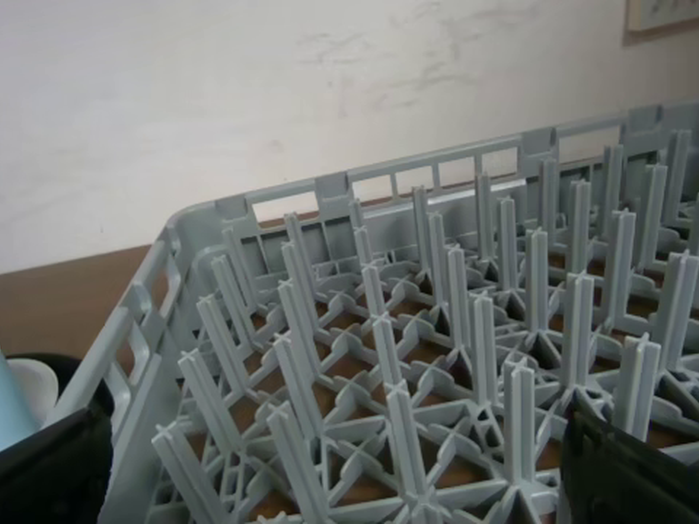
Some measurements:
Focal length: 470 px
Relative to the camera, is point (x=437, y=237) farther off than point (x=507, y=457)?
Yes.
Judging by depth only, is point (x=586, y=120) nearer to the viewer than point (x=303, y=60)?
Yes.
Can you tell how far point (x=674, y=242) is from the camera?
15.4 in.
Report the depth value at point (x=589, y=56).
21.4 in.
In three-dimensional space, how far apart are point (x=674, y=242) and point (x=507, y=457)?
10.6 in.
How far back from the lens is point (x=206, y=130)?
22.4 in.
